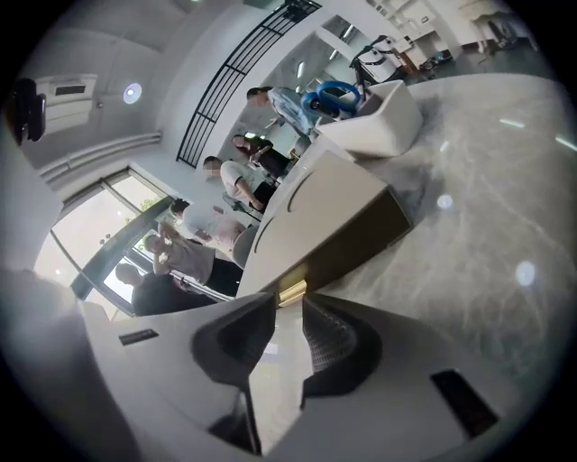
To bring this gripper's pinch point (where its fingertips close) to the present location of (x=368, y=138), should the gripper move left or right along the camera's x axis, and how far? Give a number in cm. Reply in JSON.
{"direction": "right", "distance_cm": 10.5}

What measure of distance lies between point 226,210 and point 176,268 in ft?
9.17

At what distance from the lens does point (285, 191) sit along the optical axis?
0.61 metres

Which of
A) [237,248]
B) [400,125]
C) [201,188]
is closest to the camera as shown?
[400,125]

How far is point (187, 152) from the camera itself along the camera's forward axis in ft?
11.13

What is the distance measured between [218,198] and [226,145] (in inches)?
65.43

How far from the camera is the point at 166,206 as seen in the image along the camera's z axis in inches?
101.73

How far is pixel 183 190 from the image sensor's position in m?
2.94

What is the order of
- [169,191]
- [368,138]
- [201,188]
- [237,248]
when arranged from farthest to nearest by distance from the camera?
[201,188] > [169,191] > [237,248] > [368,138]

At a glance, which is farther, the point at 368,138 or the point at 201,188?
the point at 201,188

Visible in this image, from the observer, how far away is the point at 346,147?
19.2 cm

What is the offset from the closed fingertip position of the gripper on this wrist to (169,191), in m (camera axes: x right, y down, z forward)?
(-3.098, -0.968, 2.653)

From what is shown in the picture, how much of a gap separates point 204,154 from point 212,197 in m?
1.33

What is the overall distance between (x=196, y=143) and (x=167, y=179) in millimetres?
1428

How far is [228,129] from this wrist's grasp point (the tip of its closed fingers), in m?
4.30

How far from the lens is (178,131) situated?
118.19 inches

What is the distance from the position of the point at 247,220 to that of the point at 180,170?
265.5 cm

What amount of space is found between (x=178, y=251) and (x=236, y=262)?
3.039 ft

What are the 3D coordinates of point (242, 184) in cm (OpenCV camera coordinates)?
(-47.3, -42.2, 126.9)

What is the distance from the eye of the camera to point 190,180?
131.05 inches

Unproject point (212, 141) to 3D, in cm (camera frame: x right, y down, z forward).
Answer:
(-219.5, -243.3, 316.5)

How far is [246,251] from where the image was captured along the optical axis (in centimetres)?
63.3

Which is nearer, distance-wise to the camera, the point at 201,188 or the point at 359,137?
the point at 359,137

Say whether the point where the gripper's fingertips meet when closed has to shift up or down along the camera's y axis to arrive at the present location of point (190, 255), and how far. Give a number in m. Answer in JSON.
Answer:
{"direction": "down", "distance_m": 0.214}

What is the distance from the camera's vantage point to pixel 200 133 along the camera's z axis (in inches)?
123.67

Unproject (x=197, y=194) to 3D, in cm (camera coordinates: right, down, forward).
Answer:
(-248.0, -88.7, 321.0)

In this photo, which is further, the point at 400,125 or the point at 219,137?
the point at 219,137
